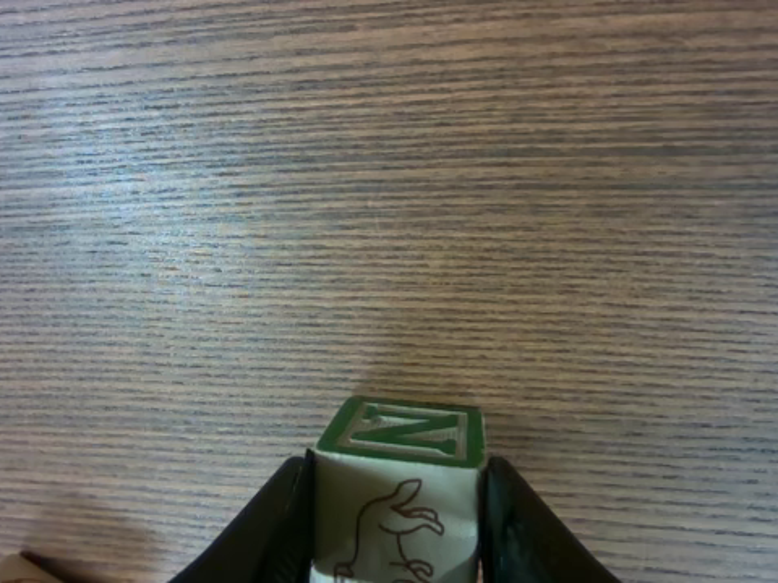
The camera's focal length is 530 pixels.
Which way and how far, on each of its three axes, should the hand travel to reach the cream wooden letter cube @ (397, 446)? Use a full sentence.

In gripper coordinates, the offset from the fingertips to the cream wooden letter cube @ (397, 446) is 0 millimetres right, 8 millimetres up and 1 millimetre forward.

